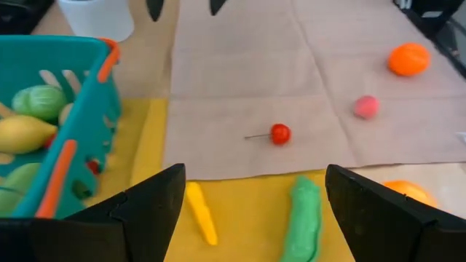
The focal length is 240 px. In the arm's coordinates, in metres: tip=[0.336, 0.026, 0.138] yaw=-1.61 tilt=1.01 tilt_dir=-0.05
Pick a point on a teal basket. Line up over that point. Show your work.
Teal basket: at (57, 54)
Where the gripper would land: (243, 246)
Gap right in the picture ≈ -0.216 m
Gap up in the picture ≈ 0.185 m
Picture right, in the arm's axes = (cos(yaw), sin(yaw)) = (cos(-1.61), sin(-1.61)) = (-0.039, -0.999)
Picture up, in the arm's axes = (-sin(yaw), cos(yaw)) = (0.999, -0.039)
Move = gap right × picture right + gap up × picture up = -0.216 × (-0.039, -0.999) + 0.185 × (0.999, -0.039) = (0.193, 0.209) m
Target = tip + move = (0.336, 0.026) + (0.193, 0.209) = (0.529, 0.235) m
Length of the move = √(0.193² + 0.209²) = 0.284 m
Already lined up (within 0.02 m)? 0.284 ≥ 0.02, so no
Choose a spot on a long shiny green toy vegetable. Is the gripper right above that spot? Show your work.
Long shiny green toy vegetable: at (303, 235)
Where the gripper would land: (243, 246)
Gap right in the picture ≈ 0.052 m
Gap up in the picture ≈ 0.004 m
Picture right, in the arm's axes = (cos(yaw), sin(yaw)) = (cos(-1.61), sin(-1.61)) = (-0.039, -0.999)
Picture up, in the arm's axes = (-sin(yaw), cos(yaw)) = (0.999, -0.039)
Move = gap right × picture right + gap up × picture up = 0.052 × (-0.039, -0.999) + 0.004 × (0.999, -0.039) = (0.002, -0.052) m
Target = tip + move = (0.336, 0.026) + (0.002, -0.052) = (0.338, -0.026) m
Length of the move = √(0.002² + (-0.052)²) = 0.052 m
Lined up (within 0.02 m)? 0.052 ≥ 0.02, so no
